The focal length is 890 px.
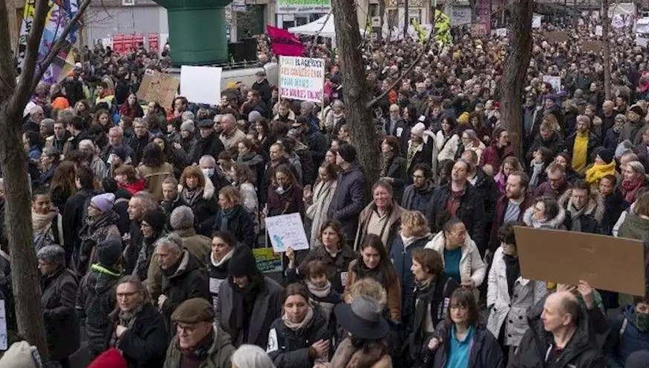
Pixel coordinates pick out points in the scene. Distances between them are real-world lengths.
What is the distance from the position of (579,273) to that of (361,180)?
3497 millimetres

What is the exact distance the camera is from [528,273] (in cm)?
552

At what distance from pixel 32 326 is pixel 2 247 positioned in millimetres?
2363

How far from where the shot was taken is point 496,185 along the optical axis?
9112 millimetres

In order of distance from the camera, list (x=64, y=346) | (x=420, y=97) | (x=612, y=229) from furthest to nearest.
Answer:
(x=420, y=97) > (x=612, y=229) > (x=64, y=346)

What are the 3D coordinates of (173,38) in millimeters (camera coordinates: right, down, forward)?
(-3634, -3503, 21538)

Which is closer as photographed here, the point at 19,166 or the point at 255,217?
the point at 19,166

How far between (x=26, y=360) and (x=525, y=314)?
3231 mm

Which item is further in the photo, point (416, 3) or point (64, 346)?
point (416, 3)

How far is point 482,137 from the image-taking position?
1237 centimetres

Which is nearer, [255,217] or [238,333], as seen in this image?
[238,333]

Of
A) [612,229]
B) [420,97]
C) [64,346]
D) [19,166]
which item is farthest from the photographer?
[420,97]

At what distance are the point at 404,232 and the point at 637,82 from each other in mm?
18867

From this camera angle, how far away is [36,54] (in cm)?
513

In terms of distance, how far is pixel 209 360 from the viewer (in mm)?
4882

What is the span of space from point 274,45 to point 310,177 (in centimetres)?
629

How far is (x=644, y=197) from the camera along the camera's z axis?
7.22 metres

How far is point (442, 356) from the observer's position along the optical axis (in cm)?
531

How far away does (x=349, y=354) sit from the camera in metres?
4.83

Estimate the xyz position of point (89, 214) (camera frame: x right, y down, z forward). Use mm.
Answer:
(-2012, 263, 7744)

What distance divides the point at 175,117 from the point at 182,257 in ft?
27.6

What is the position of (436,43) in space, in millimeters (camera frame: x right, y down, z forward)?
(3730, -4688, 29615)

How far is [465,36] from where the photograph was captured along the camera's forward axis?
40.4m
